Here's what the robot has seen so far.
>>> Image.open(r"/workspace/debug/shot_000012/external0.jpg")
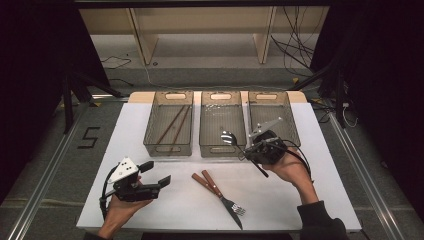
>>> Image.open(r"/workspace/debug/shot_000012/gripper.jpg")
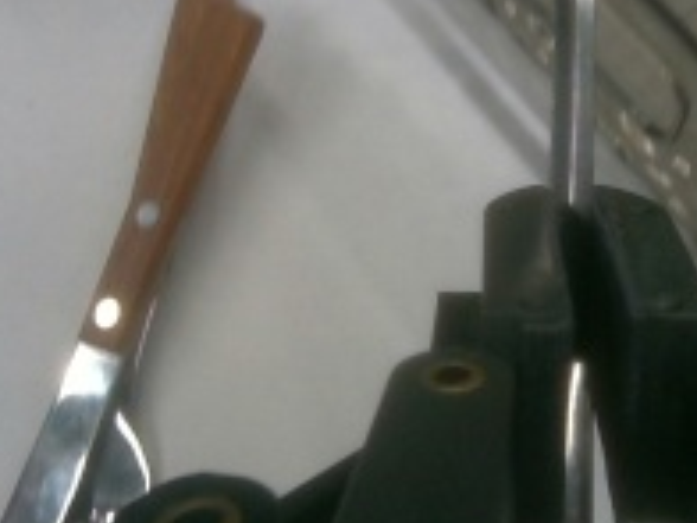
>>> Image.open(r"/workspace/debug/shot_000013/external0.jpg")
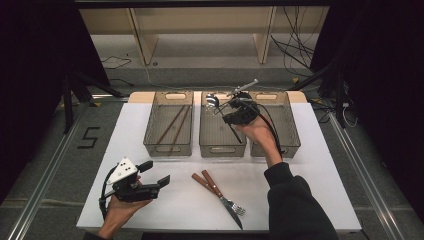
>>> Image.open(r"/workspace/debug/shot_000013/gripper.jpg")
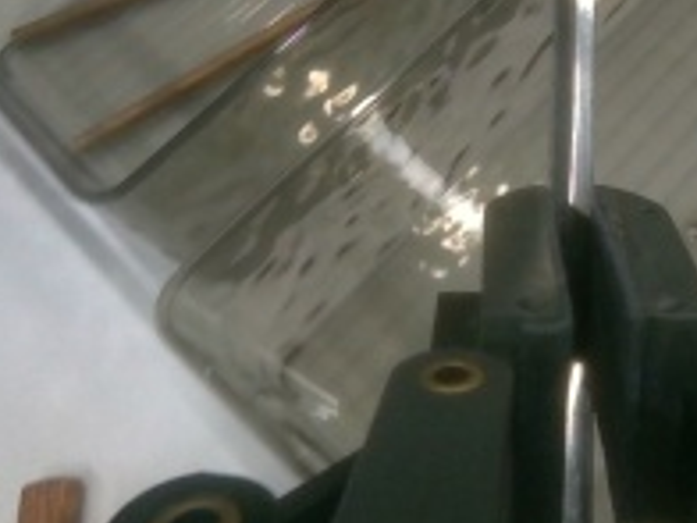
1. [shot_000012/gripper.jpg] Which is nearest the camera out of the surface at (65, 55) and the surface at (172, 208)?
surface at (172, 208)
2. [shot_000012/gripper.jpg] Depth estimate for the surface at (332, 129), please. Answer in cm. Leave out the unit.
24.1
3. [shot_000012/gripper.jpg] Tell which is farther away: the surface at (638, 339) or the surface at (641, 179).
surface at (641, 179)
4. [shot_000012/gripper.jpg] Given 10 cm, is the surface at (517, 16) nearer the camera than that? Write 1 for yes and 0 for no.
0
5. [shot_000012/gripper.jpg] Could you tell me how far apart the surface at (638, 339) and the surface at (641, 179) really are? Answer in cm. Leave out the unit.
15.6
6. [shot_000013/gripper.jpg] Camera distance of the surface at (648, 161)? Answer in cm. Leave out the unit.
25.3
